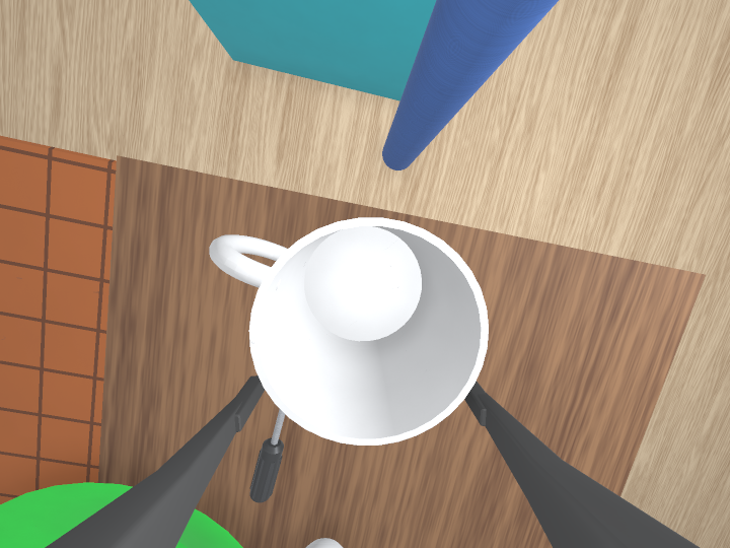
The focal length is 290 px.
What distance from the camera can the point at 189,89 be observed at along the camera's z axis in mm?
771

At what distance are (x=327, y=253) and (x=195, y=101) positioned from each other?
84.0 centimetres

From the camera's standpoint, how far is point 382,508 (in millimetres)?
244

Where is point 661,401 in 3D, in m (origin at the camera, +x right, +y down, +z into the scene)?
(0.987, 0.424, 0.970)

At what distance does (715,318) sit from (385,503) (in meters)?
1.294

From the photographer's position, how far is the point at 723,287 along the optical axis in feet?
2.989

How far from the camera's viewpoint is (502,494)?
245 mm

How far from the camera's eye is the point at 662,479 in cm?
102.1

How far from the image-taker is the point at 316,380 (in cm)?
14.5

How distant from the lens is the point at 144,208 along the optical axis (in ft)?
0.651

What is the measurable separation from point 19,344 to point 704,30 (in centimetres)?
148.2

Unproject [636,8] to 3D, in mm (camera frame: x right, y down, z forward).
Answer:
(720, -704, 773)

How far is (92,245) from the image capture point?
0.202 m

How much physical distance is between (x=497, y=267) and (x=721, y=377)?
4.459 feet

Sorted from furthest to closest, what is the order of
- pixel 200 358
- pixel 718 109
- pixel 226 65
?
pixel 718 109 → pixel 226 65 → pixel 200 358

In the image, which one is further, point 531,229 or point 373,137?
point 531,229

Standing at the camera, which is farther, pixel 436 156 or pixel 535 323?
pixel 436 156
